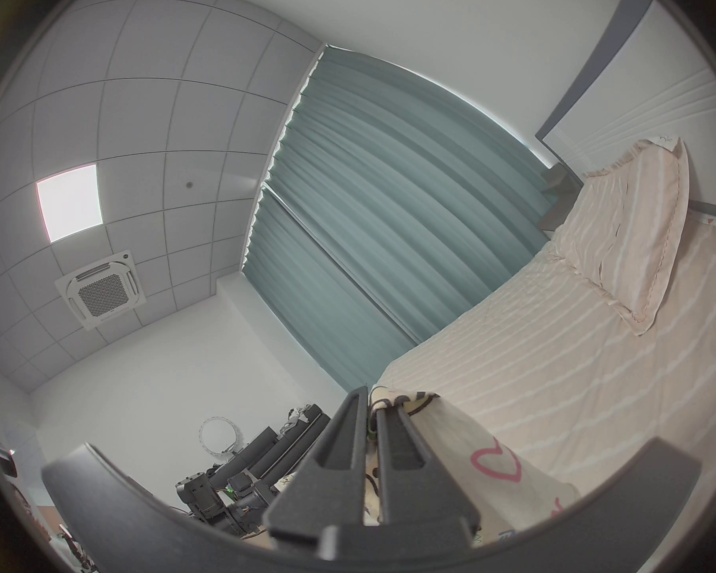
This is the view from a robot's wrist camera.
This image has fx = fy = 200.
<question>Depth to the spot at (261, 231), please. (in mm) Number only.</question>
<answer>2589</answer>
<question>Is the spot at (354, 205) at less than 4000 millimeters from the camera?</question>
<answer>yes</answer>
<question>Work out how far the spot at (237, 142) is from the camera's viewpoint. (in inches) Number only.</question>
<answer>63.2</answer>
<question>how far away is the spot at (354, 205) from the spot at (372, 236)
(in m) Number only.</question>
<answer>0.330</answer>
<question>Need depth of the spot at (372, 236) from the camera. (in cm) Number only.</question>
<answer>177.4</answer>
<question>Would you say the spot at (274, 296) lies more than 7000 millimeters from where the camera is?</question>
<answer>no</answer>
